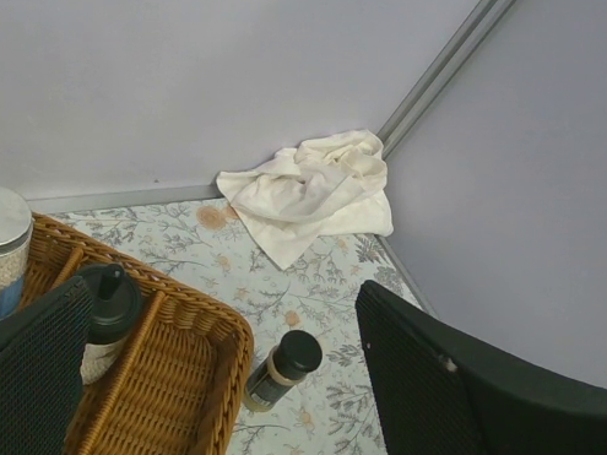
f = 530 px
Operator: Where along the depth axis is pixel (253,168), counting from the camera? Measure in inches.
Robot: 30 inches
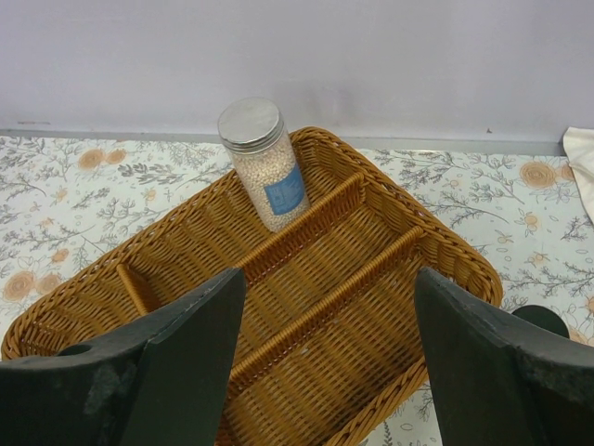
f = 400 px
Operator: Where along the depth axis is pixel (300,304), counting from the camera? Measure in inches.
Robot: 16 inches
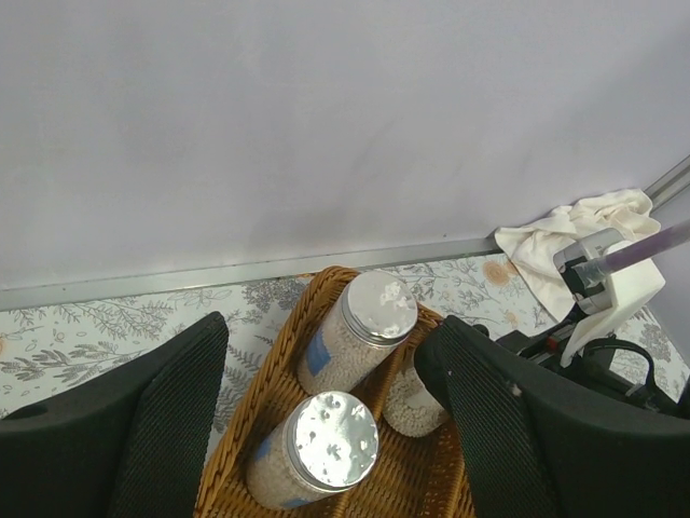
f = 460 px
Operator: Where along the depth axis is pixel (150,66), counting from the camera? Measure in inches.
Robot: 11 inches
